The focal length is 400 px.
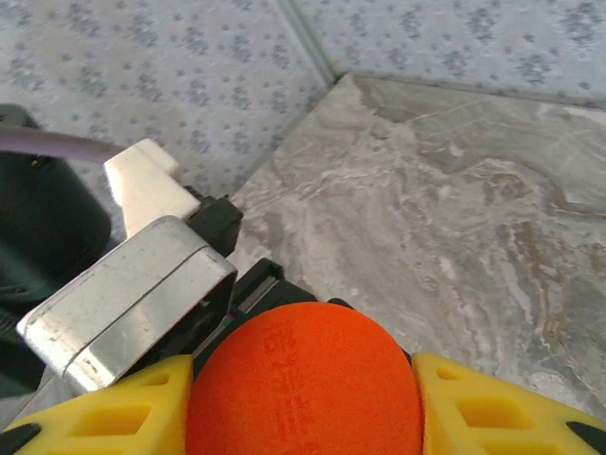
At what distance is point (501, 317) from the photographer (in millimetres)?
391

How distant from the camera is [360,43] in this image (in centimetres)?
71.4

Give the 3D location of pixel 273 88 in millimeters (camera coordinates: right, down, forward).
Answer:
(-59, -280, 805)

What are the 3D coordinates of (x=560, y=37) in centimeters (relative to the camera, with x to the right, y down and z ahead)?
(28.8, -21.3, 44.8)

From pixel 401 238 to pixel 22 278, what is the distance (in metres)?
0.423

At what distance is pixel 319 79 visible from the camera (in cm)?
85.8

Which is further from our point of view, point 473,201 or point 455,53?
point 455,53

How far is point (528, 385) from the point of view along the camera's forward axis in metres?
0.347

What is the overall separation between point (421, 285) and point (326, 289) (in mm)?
125

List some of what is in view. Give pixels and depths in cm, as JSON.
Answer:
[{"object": "round orange cap", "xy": [305, 386], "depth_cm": 7.7}]

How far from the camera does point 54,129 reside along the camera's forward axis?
61.4 cm

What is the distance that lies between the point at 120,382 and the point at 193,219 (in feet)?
0.142

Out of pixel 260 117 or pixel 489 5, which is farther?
pixel 260 117

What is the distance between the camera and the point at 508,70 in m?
0.533

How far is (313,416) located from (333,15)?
757 mm

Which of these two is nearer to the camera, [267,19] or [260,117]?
[267,19]

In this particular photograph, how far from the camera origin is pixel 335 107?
75.5 cm

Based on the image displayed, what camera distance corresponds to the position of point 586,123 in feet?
1.519
